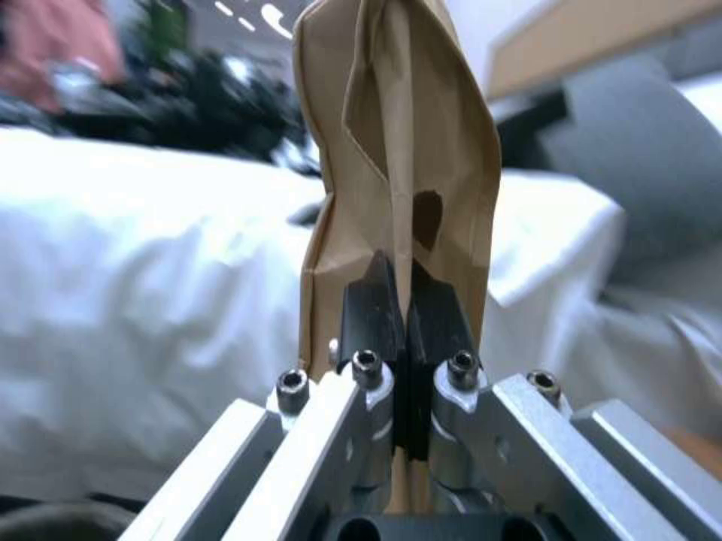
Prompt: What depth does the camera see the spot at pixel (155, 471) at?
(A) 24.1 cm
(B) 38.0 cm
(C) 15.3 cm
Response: (B) 38.0 cm

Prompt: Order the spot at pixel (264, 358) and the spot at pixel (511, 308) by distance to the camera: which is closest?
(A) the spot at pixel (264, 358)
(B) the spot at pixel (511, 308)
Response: (B) the spot at pixel (511, 308)

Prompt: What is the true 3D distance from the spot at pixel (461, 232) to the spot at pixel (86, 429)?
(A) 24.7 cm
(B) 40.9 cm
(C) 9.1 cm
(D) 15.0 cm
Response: (B) 40.9 cm

